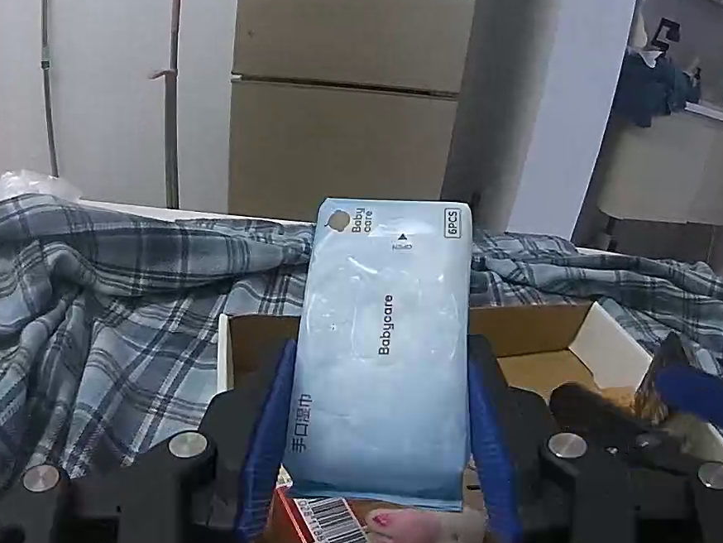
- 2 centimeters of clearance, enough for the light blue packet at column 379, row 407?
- no
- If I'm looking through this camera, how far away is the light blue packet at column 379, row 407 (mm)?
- The camera is 102 millimeters from the light blue packet at column 379, row 407.
